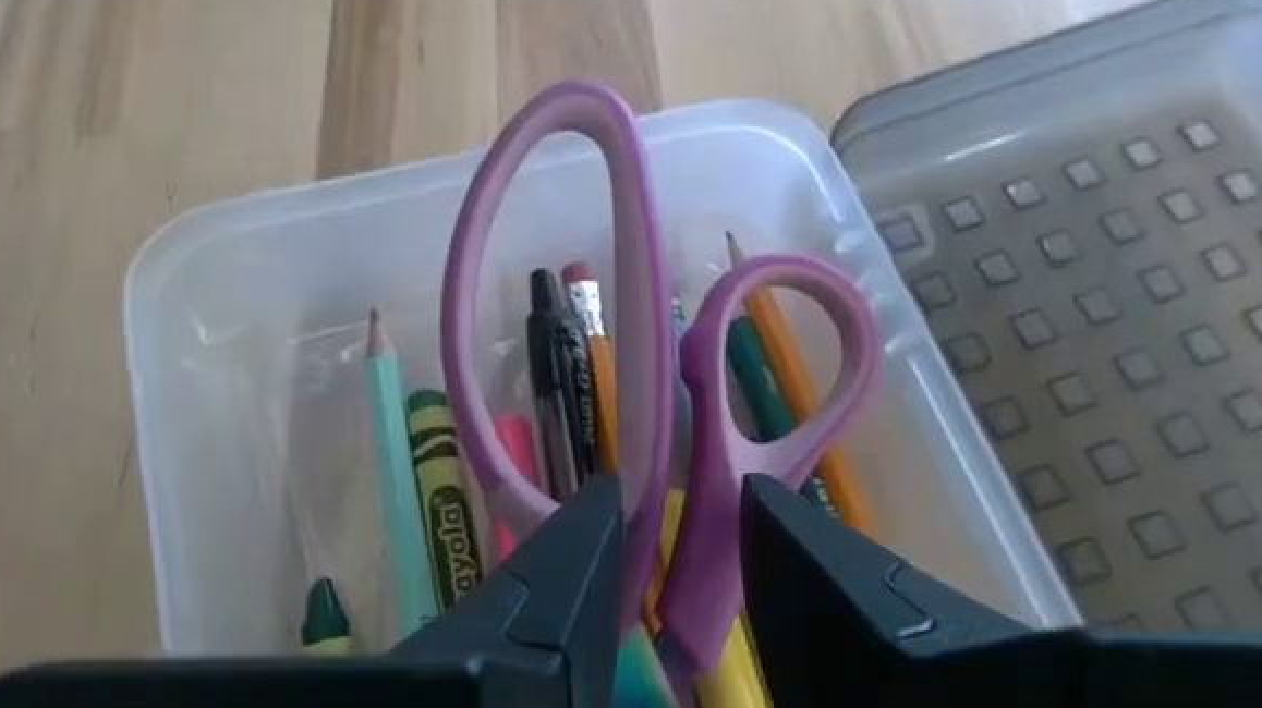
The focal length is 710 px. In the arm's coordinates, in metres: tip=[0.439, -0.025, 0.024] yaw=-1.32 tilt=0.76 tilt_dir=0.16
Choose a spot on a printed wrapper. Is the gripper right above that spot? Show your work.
Printed wrapper: at (450, 510)
Spot straight below the gripper: (680, 501)
Error right in the picture ≈ -0.039 m
Error up in the picture ≈ 0.003 m
Picture right, in the arm's axes = (cos(yaw), sin(yaw)) = (cos(-1.32), sin(-1.32)) = (0.248, -0.969)
Picture up, in the arm's axes = (-sin(yaw), cos(yaw)) = (0.969, 0.248)
Move = error right · picture right + error up · picture up = -0.039 · (0.248, -0.969) + 0.003 · (0.969, 0.248) = (-0.007, 0.039) m
New position = tip + move = (0.439, -0.025) + (-0.007, 0.039) = (0.432, 0.014) m
Length of the move = √((-0.007)² + 0.039²) = 0.040 m
Lined up (within 0.02 m)? 0.040 ≥ 0.02, so no
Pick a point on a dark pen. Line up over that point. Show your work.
Dark pen: at (552, 367)
Spot straight below the gripper: (680, 501)
Error right in the picture ≈ -0.020 m
Error up in the picture ≈ 0.029 m
Picture right, in the arm's axes = (cos(yaw), sin(yaw)) = (cos(-1.32), sin(-1.32)) = (0.248, -0.969)
Picture up, in the arm's axes = (-sin(yaw), cos(yaw)) = (0.969, 0.248)
Move = error right · picture right + error up · picture up = -0.020 · (0.248, -0.969) + 0.029 · (0.969, 0.248) = (0.023, 0.027) m
New position = tip + move = (0.439, -0.025) + (0.023, 0.027) = (0.462, 0.002) m
Length of the move = √(0.023² + 0.027²) = 0.035 m
Lined up before the move (within 0.02 m)? 0.035 ≥ 0.02, so no
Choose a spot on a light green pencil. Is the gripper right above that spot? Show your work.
Light green pencil: at (393, 454)
Spot straight below the gripper: (680, 501)
Error right in the picture ≈ -0.049 m
Error up in the picture ≈ 0.013 m
Picture right, in the arm's axes = (cos(yaw), sin(yaw)) = (cos(-1.32), sin(-1.32)) = (0.248, -0.969)
Picture up, in the arm's axes = (-sin(yaw), cos(yaw)) = (0.969, 0.248)
Move = error right · picture right + error up · picture up = -0.049 · (0.248, -0.969) + 0.013 · (0.969, 0.248) = (0.000, 0.051) m
New position = tip + move = (0.439, -0.025) + (0.000, 0.051) = (0.439, 0.026) m
Length of the move = √(0.000² + 0.051²) = 0.051 m
Lined up (within 0.02 m)? 0.051 ≥ 0.02, so no
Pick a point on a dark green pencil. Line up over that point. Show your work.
Dark green pencil: at (753, 380)
Spot straight below the gripper: (680, 501)
Error right in the picture ≈ 0.018 m
Error up in the picture ≈ 0.029 m
Picture right, in the arm's axes = (cos(yaw), sin(yaw)) = (cos(-1.32), sin(-1.32)) = (0.248, -0.969)
Picture up, in the arm's axes = (-sin(yaw), cos(yaw)) = (0.969, 0.248)
Move = error right · picture right + error up · picture up = 0.018 · (0.248, -0.969) + 0.029 · (0.969, 0.248) = (0.033, -0.010) m
New position = tip + move = (0.439, -0.025) + (0.033, -0.010) = (0.472, -0.035) m
Length of the move = √(0.033² + (-0.010)²) = 0.034 m
Lined up before the move (within 0.02 m)? 0.034 ≥ 0.02, so no
